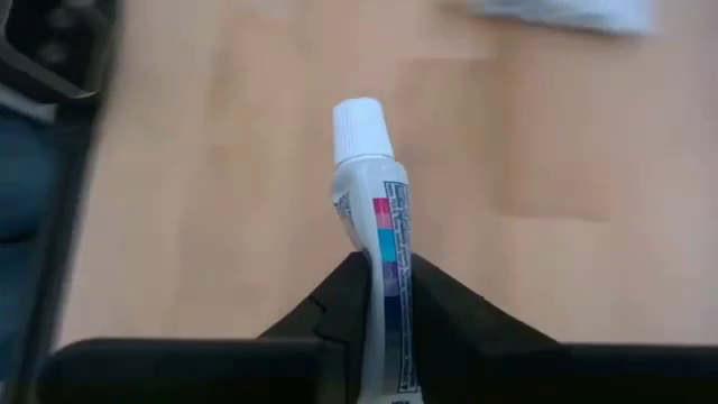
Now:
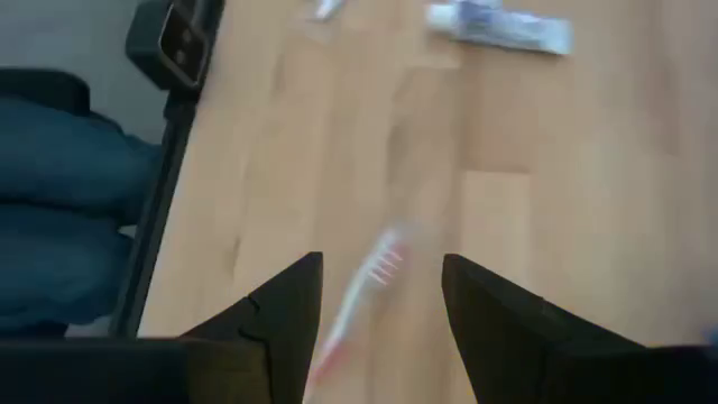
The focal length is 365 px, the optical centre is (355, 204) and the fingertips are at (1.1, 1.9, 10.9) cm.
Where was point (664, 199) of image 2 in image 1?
out of view
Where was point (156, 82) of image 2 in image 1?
[26, 93]
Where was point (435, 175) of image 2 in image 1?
[463, 222]
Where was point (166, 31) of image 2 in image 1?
[12, 17]
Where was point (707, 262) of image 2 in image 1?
out of view
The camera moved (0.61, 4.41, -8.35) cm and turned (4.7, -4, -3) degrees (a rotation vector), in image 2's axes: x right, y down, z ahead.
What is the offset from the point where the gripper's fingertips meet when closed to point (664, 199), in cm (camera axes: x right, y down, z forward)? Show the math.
In image 1: out of view, so can't triangulate
Depth: about 22.0 cm
Right of the camera: about 18.9 cm
Down from the camera: about -0.3 cm
From the fingertips = (right, down, depth) - fingertips = (18.9, -0.3, 22.0) - (1.1, 1.9, 10.9) = (17.8, -2.2, 11.1) cm
Would the fingertips close on that exact spot? no
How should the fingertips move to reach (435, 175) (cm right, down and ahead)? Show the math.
In image 1: (463, 222)
Lens distortion: small
Without the rotation = (463, 222) rotated by (-4.7, 4, 3) degrees = (490, 260)
Shift in y = 260 - 175 = 85 px
Pixels from centre = 260 - 204 = 56 px
Depth = (focal length * move down - pixels from centre * move ahead) / shift = (365 * 4.41 - 56 * (-8.35)) / 85 = (1609.65 - (-467.6)) / 85 = 2077.25 / 85 = 24.4 cm
Right of the camera = (x - centre x) * depth / focal length = (435 - 355) * 24.4 / 365 = 5.3 cm
Down from the camera = (y - centre y) * depth / focal length = (175 - 204) * 24.4 / 365 = -1.9 cm
From the fingertips = (right, down, depth) - fingertips = (5.3, -1.9, 24.4) - (1.1, 1.9, 10.9) = (4.2, -3.8, 13.5) cm
Would the fingertips close on that exact spot? no
